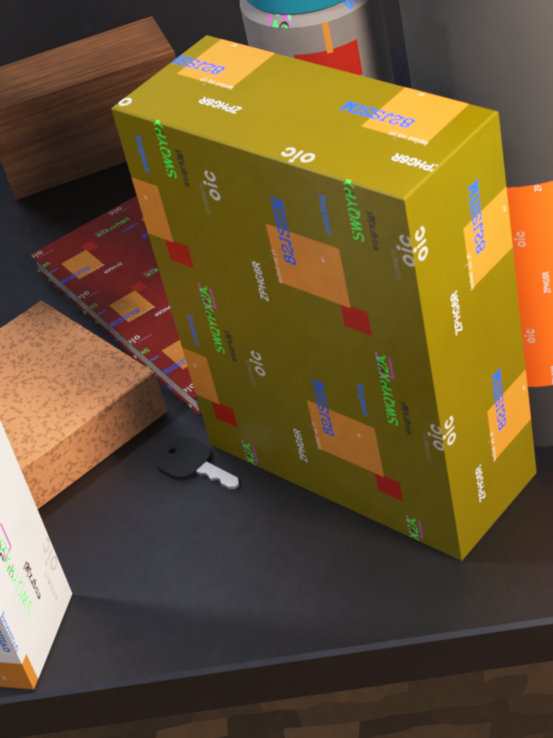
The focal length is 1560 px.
**Let me know the depth of the key near <191, 462>. (in inches) A rough figure will do.**
31

**Give me the depth of the box near <68, 398>. (in inches) A rough figure will do.**
32

**Of the two, pixel <158, 452> and pixel <425, 21>, which one is farther back?**
pixel <158, 452>

**What's the distance to pixel <6, 103> from the camera position in inches? A rough figure will do.**
38

**What's the camera depth reading for pixel <520, 34> in inches? A rough figure will do.**
24

**Give me the range from the camera to pixel <179, 48>. (in inches) A rough figure will do.**
57

**So which is further, pixel <14, 125> or pixel <91, 372>?**
pixel <14, 125>

